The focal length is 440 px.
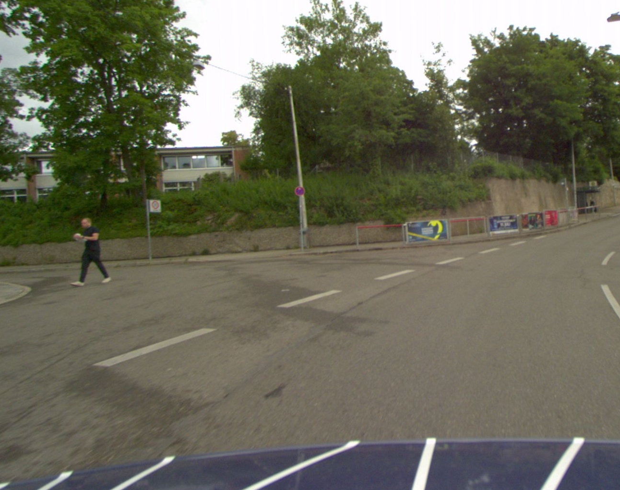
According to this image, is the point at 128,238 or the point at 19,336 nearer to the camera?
the point at 19,336

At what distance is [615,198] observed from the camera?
56798mm

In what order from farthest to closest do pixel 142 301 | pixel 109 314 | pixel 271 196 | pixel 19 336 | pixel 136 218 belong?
1. pixel 136 218
2. pixel 271 196
3. pixel 142 301
4. pixel 109 314
5. pixel 19 336

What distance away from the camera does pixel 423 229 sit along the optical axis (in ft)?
62.4

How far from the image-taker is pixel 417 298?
27.2ft

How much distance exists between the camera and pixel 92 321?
29.7ft

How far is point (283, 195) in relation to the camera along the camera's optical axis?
85.1 ft

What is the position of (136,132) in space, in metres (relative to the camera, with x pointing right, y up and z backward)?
(-8.70, 6.11, -26.56)

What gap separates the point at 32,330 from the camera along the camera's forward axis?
8.85 metres

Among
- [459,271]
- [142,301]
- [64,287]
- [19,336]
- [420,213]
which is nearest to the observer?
[19,336]

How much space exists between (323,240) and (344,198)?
8.30 feet

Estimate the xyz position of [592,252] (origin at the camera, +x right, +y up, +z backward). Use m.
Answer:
(10.26, -0.36, -13.93)

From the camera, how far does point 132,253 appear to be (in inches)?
1066

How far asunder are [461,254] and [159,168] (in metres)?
23.0

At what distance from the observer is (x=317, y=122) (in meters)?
31.3

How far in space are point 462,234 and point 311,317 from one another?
17417 mm

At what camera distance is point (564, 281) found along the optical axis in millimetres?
9284

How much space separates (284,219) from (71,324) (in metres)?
16.4

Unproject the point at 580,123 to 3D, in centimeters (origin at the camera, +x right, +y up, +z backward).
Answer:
(2487, 1121, -3501)

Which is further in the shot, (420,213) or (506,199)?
(506,199)

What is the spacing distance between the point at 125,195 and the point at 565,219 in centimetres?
2703

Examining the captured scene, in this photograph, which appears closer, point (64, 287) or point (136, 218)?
point (64, 287)

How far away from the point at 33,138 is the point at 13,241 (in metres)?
9.38
